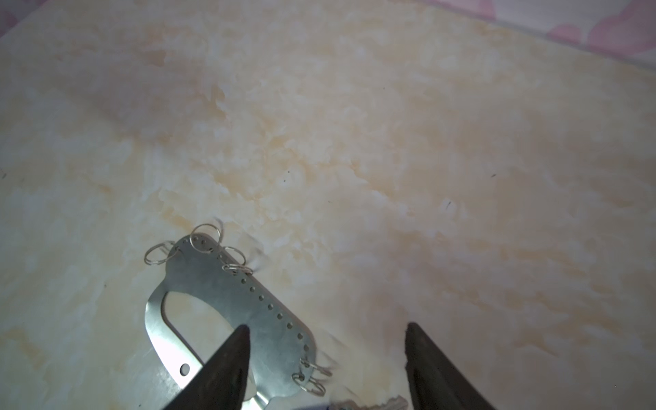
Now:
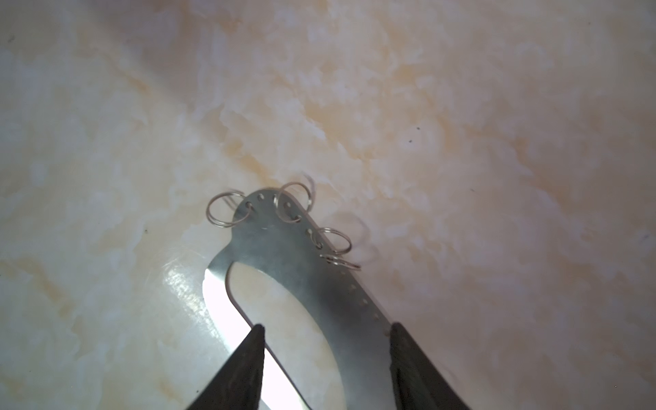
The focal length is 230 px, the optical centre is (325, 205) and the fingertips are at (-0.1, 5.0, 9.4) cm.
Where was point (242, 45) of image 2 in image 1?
[173, 149]
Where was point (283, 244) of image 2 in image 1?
[202, 270]
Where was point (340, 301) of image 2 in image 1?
[244, 301]
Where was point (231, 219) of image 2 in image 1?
[163, 259]
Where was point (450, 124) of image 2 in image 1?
[308, 164]
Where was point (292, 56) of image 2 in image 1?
[204, 148]
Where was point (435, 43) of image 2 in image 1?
[293, 120]
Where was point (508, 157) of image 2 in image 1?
[349, 175]
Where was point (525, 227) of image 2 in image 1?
[368, 217]
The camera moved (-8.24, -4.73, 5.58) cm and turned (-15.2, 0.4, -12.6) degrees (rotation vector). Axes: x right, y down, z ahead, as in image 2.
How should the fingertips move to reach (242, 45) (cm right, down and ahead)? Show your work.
In image 1: (173, 149)
Lens distortion: small
With the camera's turn undone = (173, 149) rotated by (15.2, -0.4, 12.6) degrees = (176, 40)
Shift in x = 176 - 242 = -66 px
Pixels from centre = 176 - 325 = -149 px
Depth = (focal length * move right - pixels from centre * move ahead) / shift = (230 * (-8.24) - (-149) * 5.58) / (-66) = (-1895.2 - (-831.42)) / (-66) = -1063.78 / (-66) = 16.1 cm
Right of the camera ≈ -5.9 cm
Down from the camera ≈ -10.5 cm
From the fingertips = (right, down, depth) - fingertips = (-5.9, -10.5, 16.1) - (-0.1, 5.0, 9.4) = (-5.8, -15.5, 6.7) cm
Between the fingers? no
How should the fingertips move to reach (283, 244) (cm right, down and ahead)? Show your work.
In image 1: (202, 270)
Lens distortion: small
With the camera's turn undone = (202, 270) rotated by (15.2, -0.4, 12.6) degrees = (198, 180)
Shift in x = 198 - 283 = -85 px
Pixels from centre = 198 - 325 = -127 px
Depth = (focal length * move right - pixels from centre * move ahead) / shift = (230 * (-8.24) - (-127) * 5.58) / (-85) = (-1895.2 - (-708.66)) / (-85) = -1186.54 / (-85) = 14.0 cm
Right of the camera ≈ -2.6 cm
Down from the camera ≈ 2.2 cm
From the fingertips = (right, down, depth) - fingertips = (-2.6, 2.2, 14.0) - (-0.1, 5.0, 9.4) = (-2.5, -2.8, 4.6) cm
Between the fingers? no
